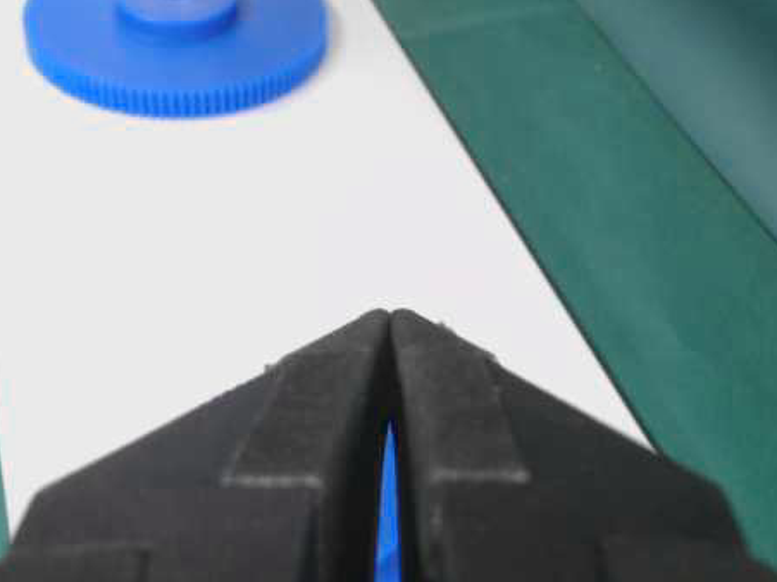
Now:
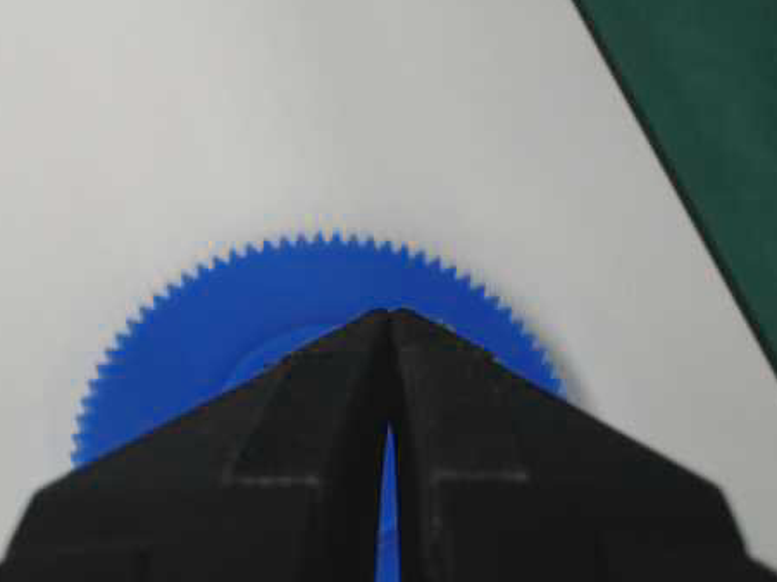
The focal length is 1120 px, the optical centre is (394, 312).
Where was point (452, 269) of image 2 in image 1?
hidden
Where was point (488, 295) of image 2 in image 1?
hidden
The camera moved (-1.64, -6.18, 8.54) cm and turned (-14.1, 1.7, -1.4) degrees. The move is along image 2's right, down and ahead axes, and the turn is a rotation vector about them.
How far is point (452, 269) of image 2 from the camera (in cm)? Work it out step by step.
In image 1: hidden, so can't triangulate
Depth ≈ 32.3 cm
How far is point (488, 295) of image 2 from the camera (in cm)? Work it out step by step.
In image 1: hidden, so can't triangulate
Depth ≈ 32.8 cm
